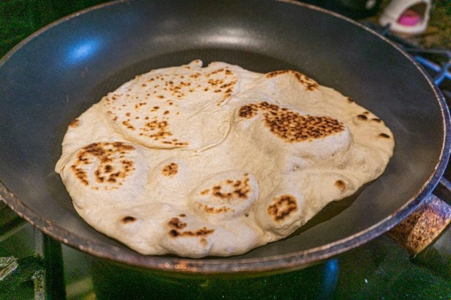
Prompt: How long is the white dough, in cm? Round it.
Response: 22 cm

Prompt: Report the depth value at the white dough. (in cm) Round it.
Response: 35 cm

